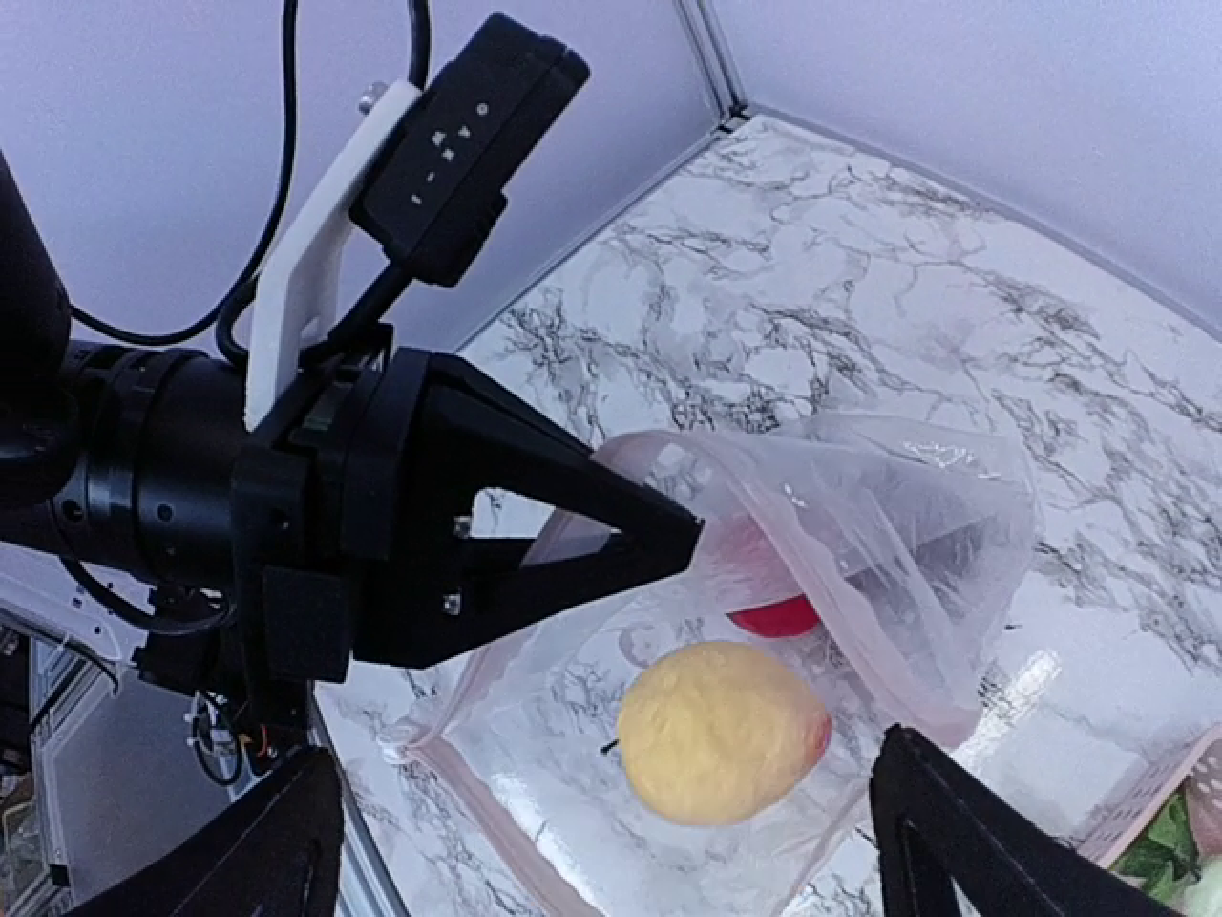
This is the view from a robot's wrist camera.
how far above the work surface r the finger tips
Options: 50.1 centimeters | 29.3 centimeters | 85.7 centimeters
29.3 centimeters
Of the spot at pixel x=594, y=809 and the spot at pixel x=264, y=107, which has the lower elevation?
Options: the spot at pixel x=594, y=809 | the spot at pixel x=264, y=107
the spot at pixel x=594, y=809
